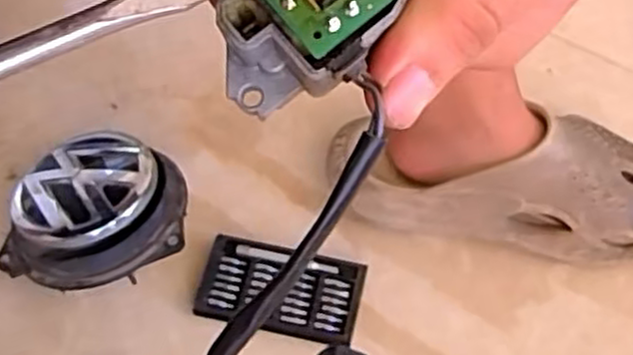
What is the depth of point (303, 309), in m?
0.559
